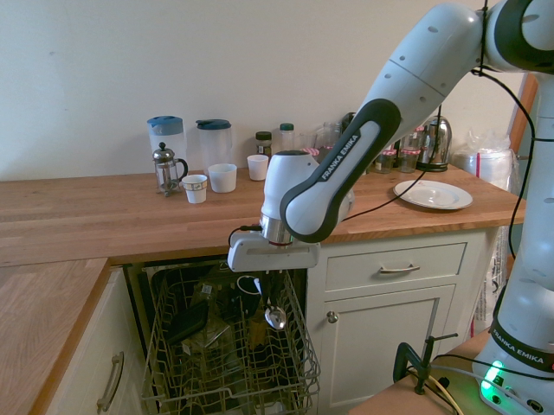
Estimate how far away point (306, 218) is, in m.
0.555
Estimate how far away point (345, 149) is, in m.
0.529
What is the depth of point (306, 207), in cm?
55.4
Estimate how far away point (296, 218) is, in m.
0.563
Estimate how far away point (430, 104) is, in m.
0.527
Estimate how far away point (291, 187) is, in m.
0.658
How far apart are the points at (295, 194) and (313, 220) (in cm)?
5.2
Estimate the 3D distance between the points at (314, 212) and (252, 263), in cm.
22.8
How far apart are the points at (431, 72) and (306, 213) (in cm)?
27.5
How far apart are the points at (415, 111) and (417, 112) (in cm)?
0.6
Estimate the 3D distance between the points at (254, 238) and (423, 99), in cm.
39.3
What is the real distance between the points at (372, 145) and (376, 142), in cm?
0.8
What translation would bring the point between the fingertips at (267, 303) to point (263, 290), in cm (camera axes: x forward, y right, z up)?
-2.1, -0.9, 3.5
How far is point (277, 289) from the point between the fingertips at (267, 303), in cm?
4.6
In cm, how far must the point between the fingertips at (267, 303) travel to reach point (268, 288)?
4.8
